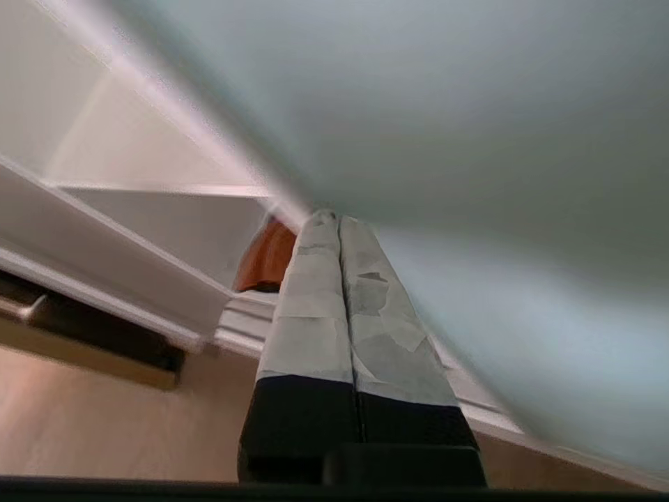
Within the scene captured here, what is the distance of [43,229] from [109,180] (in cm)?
24.4

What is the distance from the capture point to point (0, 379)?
136.7cm

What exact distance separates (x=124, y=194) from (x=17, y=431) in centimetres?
98.2

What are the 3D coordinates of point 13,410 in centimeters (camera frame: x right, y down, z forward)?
(-98.3, 48.9, 126.5)

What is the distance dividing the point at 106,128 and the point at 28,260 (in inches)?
9.47

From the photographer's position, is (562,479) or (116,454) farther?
(116,454)

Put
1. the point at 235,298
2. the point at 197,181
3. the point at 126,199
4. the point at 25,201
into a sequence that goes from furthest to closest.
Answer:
1. the point at 235,298
2. the point at 126,199
3. the point at 25,201
4. the point at 197,181

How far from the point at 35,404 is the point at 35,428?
7.6 cm

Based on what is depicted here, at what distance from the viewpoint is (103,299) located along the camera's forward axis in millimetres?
746

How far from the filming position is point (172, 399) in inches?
40.09

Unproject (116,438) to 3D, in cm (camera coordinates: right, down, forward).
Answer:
(-53.5, 46.0, 103.7)

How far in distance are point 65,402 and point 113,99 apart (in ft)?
3.16

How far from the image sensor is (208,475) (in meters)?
0.90

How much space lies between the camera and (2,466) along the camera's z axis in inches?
46.29

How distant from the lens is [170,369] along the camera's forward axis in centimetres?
104.1

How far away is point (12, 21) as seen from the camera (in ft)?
1.84

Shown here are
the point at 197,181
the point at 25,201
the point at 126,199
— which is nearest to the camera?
the point at 197,181

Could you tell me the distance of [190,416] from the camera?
97.3 centimetres

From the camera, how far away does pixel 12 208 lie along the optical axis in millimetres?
605

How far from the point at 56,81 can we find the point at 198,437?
742mm

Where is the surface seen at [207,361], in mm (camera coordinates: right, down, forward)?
(-300, 260, 1023)

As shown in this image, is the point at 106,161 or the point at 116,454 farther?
the point at 116,454
